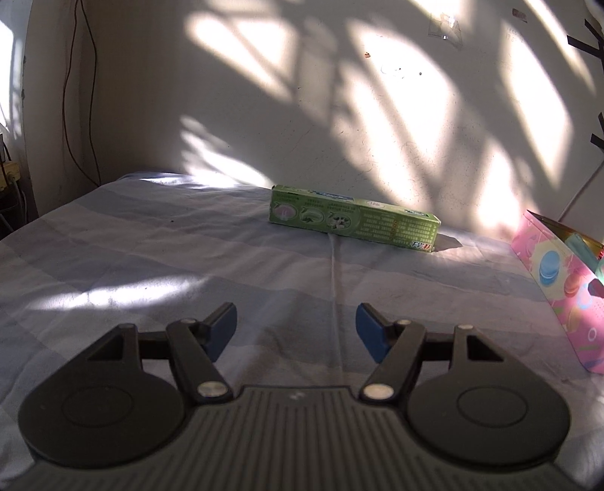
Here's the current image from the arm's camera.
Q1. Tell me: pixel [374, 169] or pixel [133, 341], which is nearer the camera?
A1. pixel [133, 341]

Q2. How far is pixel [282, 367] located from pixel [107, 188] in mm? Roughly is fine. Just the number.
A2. 377

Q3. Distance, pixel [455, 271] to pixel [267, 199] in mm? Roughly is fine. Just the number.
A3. 260

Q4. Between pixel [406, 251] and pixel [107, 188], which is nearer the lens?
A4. pixel [406, 251]

